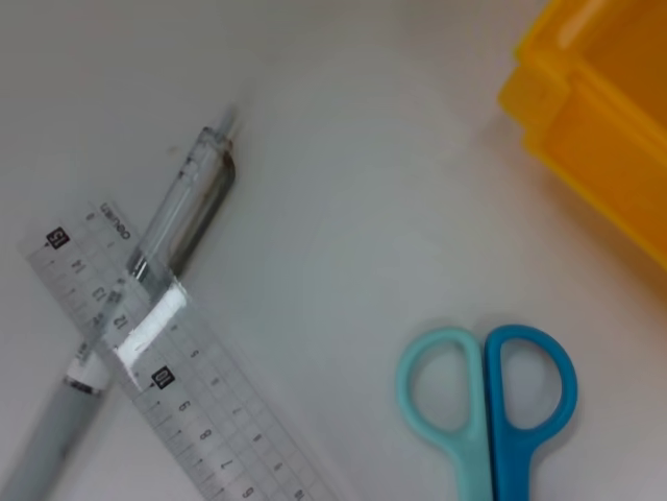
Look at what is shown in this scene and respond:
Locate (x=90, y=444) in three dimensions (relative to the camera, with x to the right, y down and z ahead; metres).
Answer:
(-0.070, 0.054, 0.179)

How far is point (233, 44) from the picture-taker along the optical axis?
209 millimetres

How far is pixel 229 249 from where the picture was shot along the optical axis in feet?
0.634

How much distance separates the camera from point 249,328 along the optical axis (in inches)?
7.41

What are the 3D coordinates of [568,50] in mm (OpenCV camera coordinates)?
(53, -46, 147)

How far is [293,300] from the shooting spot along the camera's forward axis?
191mm

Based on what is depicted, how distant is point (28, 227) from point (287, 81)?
0.299 feet

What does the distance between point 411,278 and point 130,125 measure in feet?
0.329

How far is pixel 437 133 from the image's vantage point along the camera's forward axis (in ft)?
0.675

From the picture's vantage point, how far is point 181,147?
200 millimetres

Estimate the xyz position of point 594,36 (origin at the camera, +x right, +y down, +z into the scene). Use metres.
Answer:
(0.063, -0.053, 0.158)

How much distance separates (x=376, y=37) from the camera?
212 mm

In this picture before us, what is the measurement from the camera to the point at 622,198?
0.545ft

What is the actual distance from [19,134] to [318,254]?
100 millimetres

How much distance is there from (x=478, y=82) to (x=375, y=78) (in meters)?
0.034

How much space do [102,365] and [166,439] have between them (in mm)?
27

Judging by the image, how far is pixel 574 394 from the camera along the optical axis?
187 mm

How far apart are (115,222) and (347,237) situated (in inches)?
2.71
